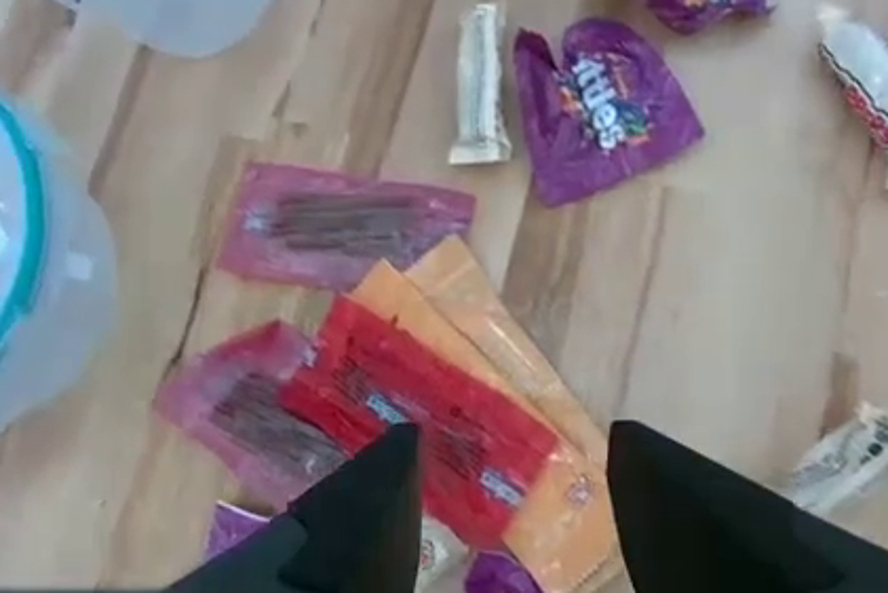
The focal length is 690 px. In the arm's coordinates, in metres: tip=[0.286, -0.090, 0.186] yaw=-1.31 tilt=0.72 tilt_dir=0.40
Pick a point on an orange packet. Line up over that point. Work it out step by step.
Orange packet: pixel (562, 534)
Spot straight below the gripper: (543, 541)
Error right in the picture ≈ 0.007 m
Error up in the picture ≈ 0.002 m
Picture right, in the arm's axes = (cos(yaw), sin(yaw)) = (cos(-1.31), sin(-1.31)) = (0.258, -0.966)
Picture up, in the arm's axes = (-sin(yaw), cos(yaw)) = (0.966, 0.258)
Move = error right × picture right + error up × picture up = 0.007 × (0.258, -0.966) + 0.002 × (0.966, 0.258) = (0.004, -0.006) m
Target = tip + move = (0.286, -0.090) + (0.004, -0.006) = (0.290, -0.096) m
Distance to move = √(0.004² + (-0.006)²) = 0.007 m
Already lined up (within 0.02 m)? 0.007 < 0.02, so yes
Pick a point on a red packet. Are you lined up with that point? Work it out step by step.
Red packet: pixel (378, 383)
Spot straight below the gripper: (543, 541)
Error right in the picture ≈ -0.067 m
Error up in the picture ≈ 0.066 m
Picture right, in the arm's axes = (cos(yaw), sin(yaw)) = (cos(-1.31), sin(-1.31)) = (0.258, -0.966)
Picture up, in the arm's axes = (-sin(yaw), cos(yaw)) = (0.966, 0.258)
Move = error right × picture right + error up × picture up = -0.067 × (0.258, -0.966) + 0.066 × (0.966, 0.258) = (0.046, 0.082) m
Target = tip + move = (0.286, -0.090) + (0.046, 0.082) = (0.332, -0.008) m
Distance to move = √(0.046² + 0.082²) = 0.094 m
Lined up (within 0.02 m)? 0.094 ≥ 0.02, so no
